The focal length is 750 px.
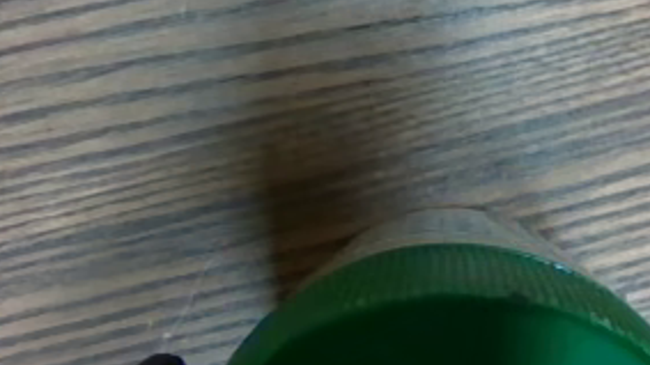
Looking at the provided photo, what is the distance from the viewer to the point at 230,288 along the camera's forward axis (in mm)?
157

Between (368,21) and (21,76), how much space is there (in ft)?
0.217

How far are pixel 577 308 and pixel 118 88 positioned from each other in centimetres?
10.8

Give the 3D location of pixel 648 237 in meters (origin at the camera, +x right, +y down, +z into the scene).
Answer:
(0.070, 0.012, 0.154)

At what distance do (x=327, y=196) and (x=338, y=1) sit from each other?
0.039 metres

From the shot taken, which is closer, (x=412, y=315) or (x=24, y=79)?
(x=412, y=315)

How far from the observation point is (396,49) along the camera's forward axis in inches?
5.79

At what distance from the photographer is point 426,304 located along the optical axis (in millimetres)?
66

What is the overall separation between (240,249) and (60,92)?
0.148 ft

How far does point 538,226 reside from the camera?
153 mm

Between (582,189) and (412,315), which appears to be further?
(582,189)

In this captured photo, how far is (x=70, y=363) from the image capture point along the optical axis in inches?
6.34

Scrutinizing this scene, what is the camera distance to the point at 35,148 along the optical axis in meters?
0.153

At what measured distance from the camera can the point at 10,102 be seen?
15.1 centimetres

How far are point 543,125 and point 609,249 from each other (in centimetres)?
3.1

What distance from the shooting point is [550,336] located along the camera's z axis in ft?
0.215

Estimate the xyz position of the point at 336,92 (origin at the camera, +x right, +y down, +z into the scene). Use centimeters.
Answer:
(0.3, -1.8, 14.9)

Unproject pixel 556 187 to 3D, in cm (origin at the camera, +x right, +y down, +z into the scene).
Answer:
(4.9, 0.1, 15.2)

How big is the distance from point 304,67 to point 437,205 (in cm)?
3.9

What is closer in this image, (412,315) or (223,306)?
(412,315)

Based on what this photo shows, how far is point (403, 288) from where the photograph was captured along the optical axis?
0.069 meters
